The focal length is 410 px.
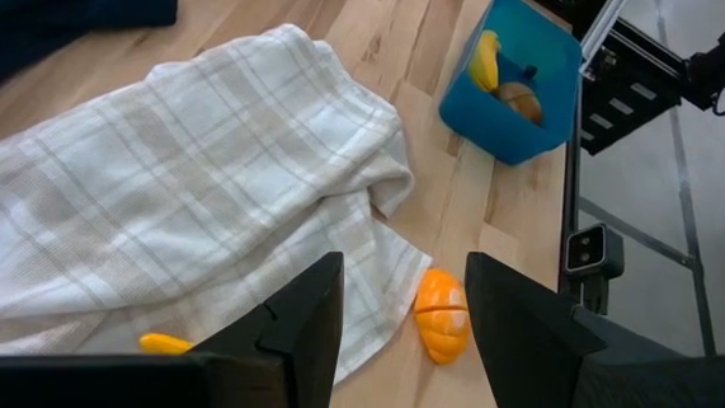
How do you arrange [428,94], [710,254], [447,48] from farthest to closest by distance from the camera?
[710,254], [447,48], [428,94]

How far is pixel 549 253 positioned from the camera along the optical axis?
1.373ft

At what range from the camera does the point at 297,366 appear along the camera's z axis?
62 millimetres

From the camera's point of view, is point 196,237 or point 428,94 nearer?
point 196,237

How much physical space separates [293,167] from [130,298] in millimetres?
147

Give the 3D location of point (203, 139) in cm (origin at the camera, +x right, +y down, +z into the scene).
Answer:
(-11.8, -4.8, 30.9)

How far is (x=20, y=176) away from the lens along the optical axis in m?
0.247

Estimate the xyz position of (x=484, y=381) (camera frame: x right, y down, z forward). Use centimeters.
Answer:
(10.0, 14.6, 33.4)

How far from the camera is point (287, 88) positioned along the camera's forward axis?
0.358 m

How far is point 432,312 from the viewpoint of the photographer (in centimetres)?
31.9

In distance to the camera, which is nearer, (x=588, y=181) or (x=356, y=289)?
(x=356, y=289)

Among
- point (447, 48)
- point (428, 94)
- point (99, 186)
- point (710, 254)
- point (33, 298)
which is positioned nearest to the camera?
point (33, 298)

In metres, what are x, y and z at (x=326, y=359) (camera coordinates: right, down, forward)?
(-0.007, 0.031, 0.082)

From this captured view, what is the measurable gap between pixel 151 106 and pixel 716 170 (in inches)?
121.78

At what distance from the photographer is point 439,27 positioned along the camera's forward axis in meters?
0.513

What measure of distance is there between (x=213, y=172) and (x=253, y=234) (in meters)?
0.055

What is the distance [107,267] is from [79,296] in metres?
0.023

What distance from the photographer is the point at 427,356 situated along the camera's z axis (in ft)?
1.068

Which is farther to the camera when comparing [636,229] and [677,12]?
[677,12]

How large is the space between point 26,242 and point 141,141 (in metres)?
0.090

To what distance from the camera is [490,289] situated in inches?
3.44

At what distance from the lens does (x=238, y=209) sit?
0.303 meters

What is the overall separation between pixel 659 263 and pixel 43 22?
223.5 cm
